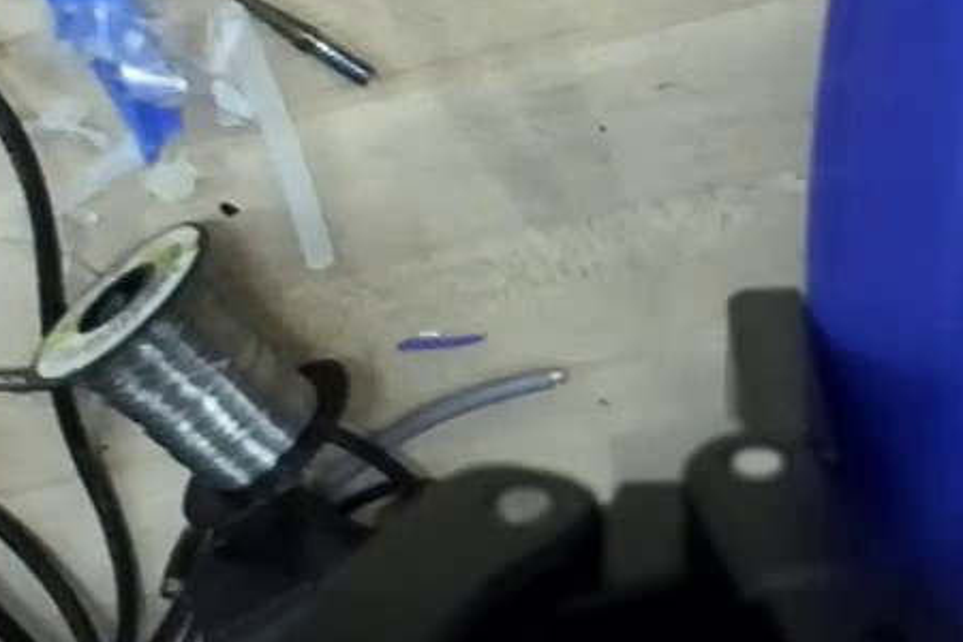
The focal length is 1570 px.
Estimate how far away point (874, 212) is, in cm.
15.1
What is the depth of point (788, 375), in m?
0.146
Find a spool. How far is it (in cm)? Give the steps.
Position in the image: (155, 345)
Opposite edges: (98, 281), (292, 475)
Apparent span = sqrt((292 - 98)**2 + (475 - 281)**2) = 274 px
Real span ~ 6.8 cm
Depth = focal length * real span / apparent span = 1570 * 6.8 / 274 = 39.0 cm
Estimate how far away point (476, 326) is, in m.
0.424
